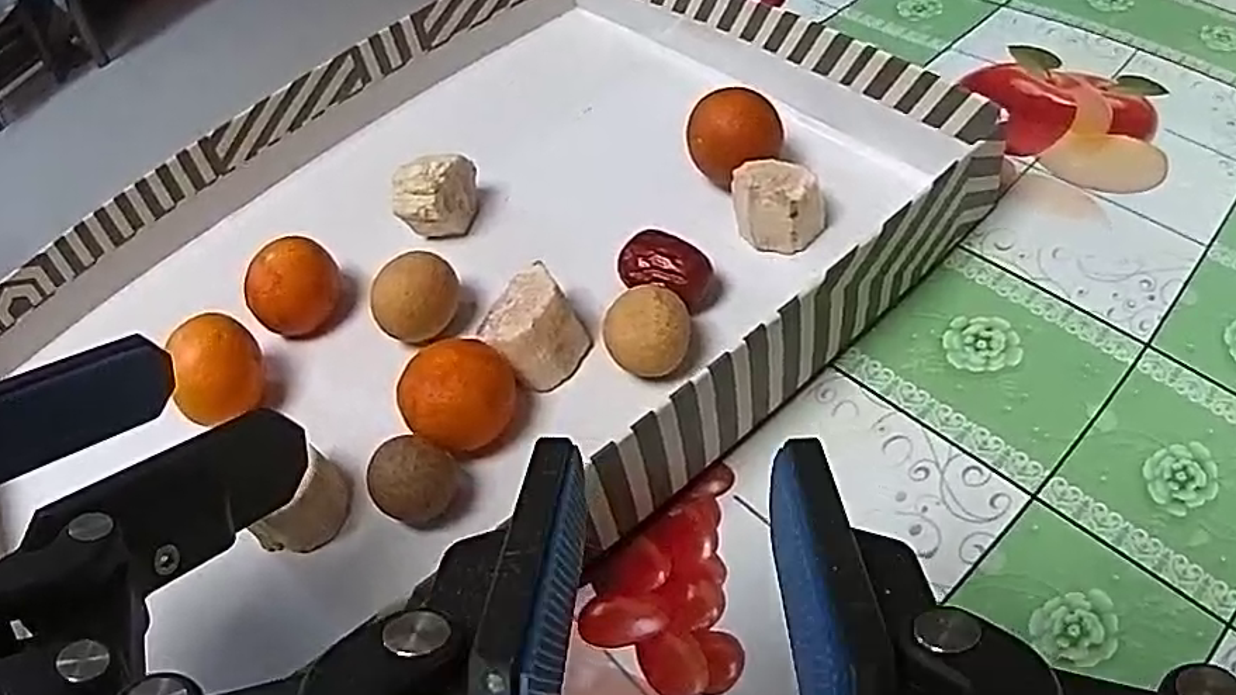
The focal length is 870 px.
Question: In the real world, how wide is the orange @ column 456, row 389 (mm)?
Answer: 31 mm

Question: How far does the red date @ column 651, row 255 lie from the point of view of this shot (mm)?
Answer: 245 mm

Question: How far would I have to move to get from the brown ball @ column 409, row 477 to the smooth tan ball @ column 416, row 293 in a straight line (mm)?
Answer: 62 mm

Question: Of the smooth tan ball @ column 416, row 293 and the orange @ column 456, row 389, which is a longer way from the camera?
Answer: the smooth tan ball

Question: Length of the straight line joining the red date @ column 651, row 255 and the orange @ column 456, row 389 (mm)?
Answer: 67 mm

